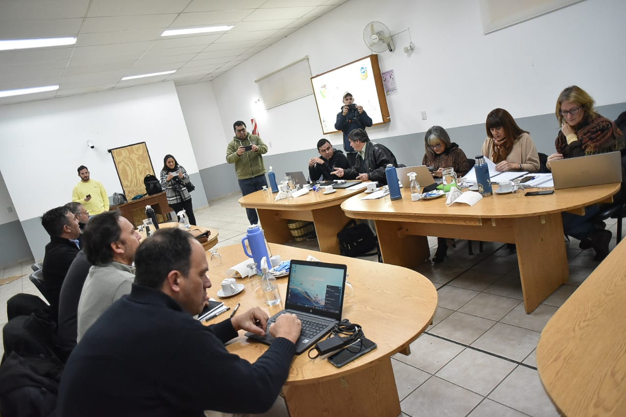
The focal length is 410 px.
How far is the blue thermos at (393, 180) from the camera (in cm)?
322.3
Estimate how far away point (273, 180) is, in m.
5.430
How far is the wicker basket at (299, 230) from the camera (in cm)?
531.2
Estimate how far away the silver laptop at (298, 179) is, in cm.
515.6
